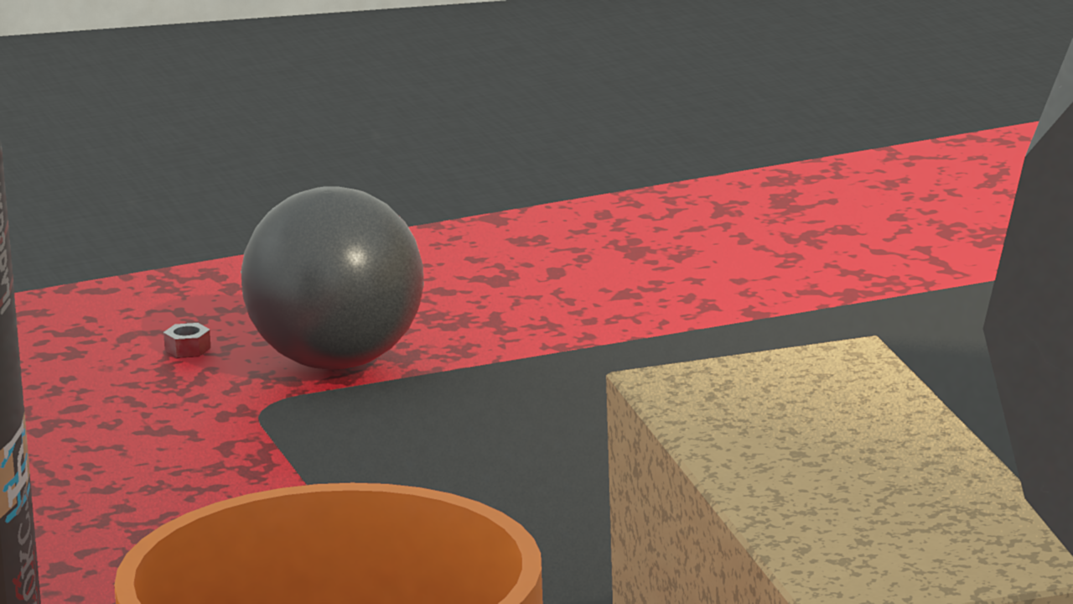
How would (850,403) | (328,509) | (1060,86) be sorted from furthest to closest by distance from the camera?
(850,403) → (328,509) → (1060,86)

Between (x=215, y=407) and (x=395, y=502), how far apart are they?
278 millimetres

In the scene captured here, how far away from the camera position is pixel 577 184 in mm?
3635

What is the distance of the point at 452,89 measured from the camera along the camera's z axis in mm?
3902

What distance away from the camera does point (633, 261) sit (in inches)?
40.19

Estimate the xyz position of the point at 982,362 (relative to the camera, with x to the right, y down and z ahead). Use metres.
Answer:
(0.105, 0.014, 0.949)

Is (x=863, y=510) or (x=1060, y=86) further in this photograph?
(x=863, y=510)

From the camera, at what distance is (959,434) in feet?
2.38

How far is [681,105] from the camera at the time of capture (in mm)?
3833

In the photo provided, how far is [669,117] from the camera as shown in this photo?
3800 millimetres

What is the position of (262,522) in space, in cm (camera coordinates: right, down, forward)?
(-4.5, 3.6, 66.8)

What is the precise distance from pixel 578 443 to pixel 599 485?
2.4 cm

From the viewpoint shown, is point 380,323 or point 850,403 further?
point 380,323

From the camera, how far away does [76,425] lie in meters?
0.93

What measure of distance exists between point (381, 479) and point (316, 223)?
0.236ft

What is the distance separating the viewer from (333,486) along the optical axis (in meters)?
0.67

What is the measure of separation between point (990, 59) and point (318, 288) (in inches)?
119.92

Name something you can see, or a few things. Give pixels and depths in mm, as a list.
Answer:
- nut [187, 340]: 968 mm
